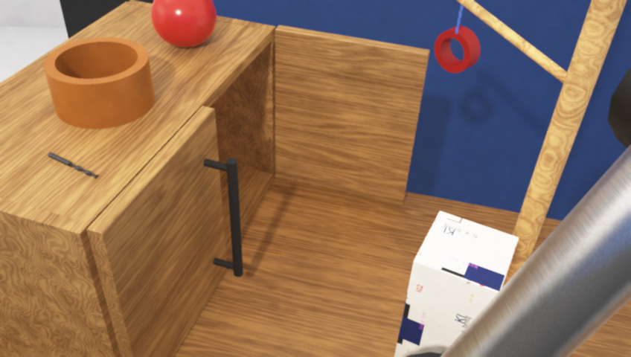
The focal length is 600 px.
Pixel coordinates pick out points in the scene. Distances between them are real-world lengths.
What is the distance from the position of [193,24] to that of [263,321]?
346mm

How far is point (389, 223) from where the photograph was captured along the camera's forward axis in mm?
834

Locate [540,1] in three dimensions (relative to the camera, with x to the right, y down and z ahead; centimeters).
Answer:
(37.3, -29.4, 99.2)

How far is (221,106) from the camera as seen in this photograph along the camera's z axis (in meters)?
0.85

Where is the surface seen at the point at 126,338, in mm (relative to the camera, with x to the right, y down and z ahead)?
(-171, 145, 541)

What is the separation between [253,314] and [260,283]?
1.91 inches

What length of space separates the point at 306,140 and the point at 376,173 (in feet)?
0.36

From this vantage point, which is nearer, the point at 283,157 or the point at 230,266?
the point at 230,266

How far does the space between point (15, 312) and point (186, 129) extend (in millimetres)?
235

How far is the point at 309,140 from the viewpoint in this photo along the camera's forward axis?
0.84 metres

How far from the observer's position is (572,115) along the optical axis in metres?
0.57

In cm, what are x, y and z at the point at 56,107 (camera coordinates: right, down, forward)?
(-24.6, -6.8, 57.0)

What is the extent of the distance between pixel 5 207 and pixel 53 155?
0.07 meters

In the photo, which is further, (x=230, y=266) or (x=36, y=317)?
(x=230, y=266)

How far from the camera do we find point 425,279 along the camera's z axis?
0.51m

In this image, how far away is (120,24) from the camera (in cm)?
74.6

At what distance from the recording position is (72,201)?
1.590 ft

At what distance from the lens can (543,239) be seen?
0.82m

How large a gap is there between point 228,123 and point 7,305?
394mm

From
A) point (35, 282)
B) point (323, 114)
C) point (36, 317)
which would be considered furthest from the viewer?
point (323, 114)

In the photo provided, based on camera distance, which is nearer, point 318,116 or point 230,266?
point 230,266

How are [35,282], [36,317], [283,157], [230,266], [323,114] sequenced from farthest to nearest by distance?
[283,157], [323,114], [230,266], [36,317], [35,282]

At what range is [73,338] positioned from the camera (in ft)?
1.83
